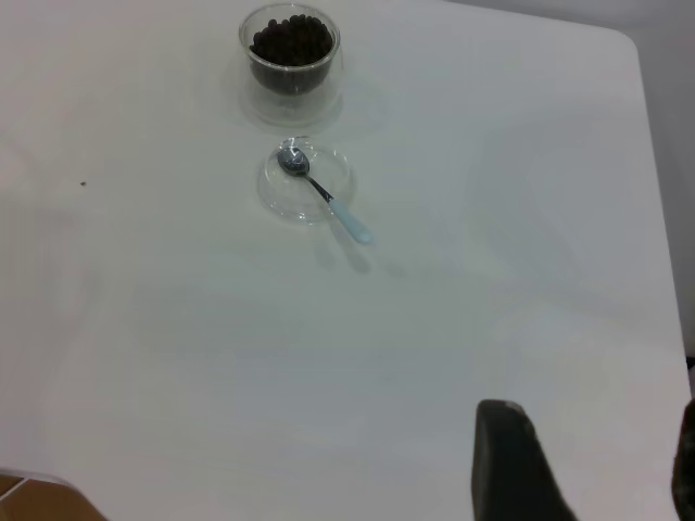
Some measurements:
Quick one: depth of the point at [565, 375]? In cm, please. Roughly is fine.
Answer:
Maybe 50 centimeters.
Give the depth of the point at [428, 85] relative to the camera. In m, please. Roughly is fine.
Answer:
0.65 meters, roughly.
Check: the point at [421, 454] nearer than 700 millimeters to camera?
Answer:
yes
